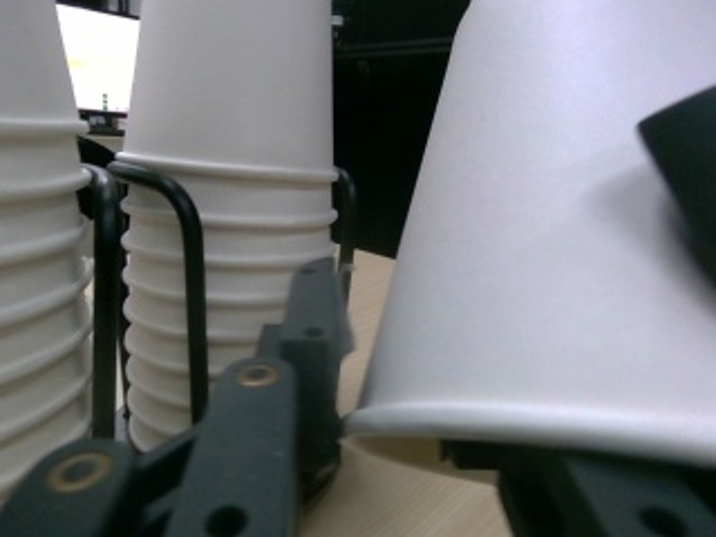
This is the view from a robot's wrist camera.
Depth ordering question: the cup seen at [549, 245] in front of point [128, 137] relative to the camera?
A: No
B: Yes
B
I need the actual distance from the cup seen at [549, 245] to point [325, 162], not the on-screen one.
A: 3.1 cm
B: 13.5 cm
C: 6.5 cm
B
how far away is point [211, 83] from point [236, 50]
1.4 cm.
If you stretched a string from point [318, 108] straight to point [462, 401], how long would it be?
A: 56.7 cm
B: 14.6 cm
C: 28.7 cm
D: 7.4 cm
B
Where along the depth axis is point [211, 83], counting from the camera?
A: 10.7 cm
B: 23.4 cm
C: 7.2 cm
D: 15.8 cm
D
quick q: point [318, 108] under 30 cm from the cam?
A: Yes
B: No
A
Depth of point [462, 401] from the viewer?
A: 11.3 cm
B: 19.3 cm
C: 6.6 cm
C
